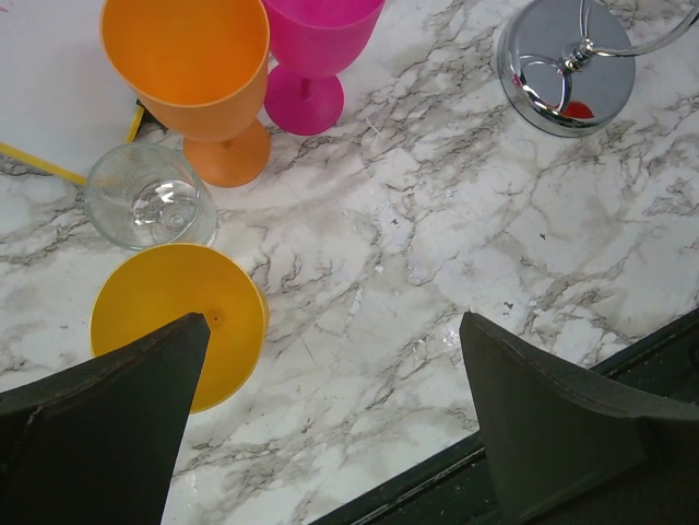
Operator: If the photo were cut vertically halfway between the yellow cup seen at (168, 281) and the pink goblet seen at (319, 37), would the pink goblet seen at (319, 37) be on the left or right piece?
Robot: right
Operator: Cutting the photo along a vertical line between the yellow cup seen at (168, 281) and the pink goblet seen at (319, 37), which half, right or left, would the yellow cup seen at (168, 281) end up in?
Robot: left
Operator: Scanning this photo from top to bottom, which of the pink goblet seen at (319, 37) or the yellow cup seen at (168, 281) do you reach last?
Robot: the yellow cup
